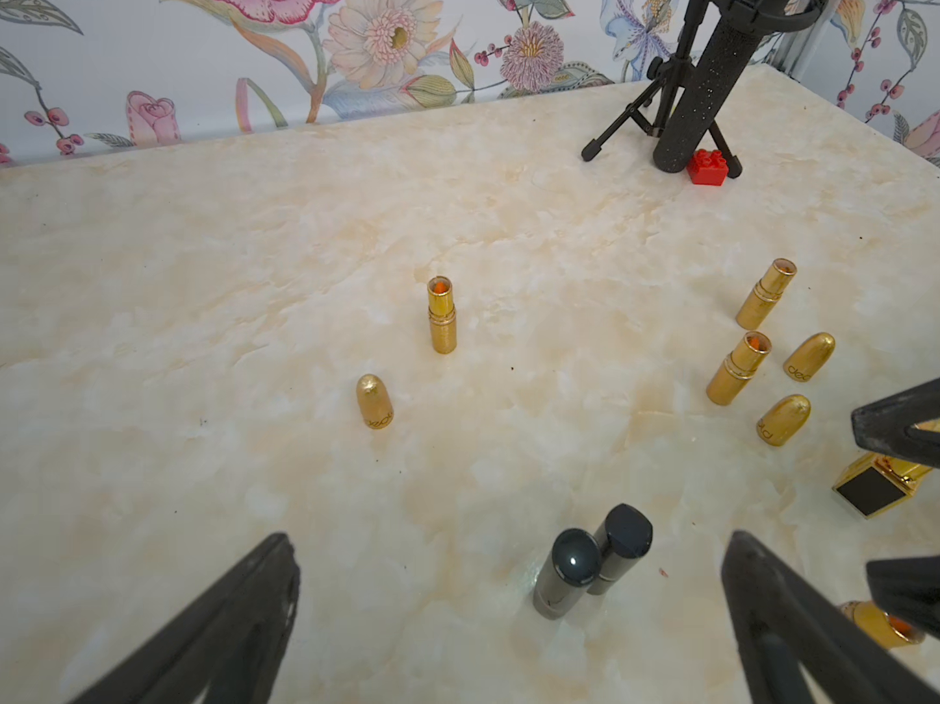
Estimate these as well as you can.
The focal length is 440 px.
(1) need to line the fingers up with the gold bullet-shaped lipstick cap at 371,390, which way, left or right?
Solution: Left
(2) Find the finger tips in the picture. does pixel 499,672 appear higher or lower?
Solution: Lower
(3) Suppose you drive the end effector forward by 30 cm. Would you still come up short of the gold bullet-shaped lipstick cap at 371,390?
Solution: No
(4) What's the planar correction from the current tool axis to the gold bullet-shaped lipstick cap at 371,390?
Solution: 8.2 cm left, then 6.8 cm down
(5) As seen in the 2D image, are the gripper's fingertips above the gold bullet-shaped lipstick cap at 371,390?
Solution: No
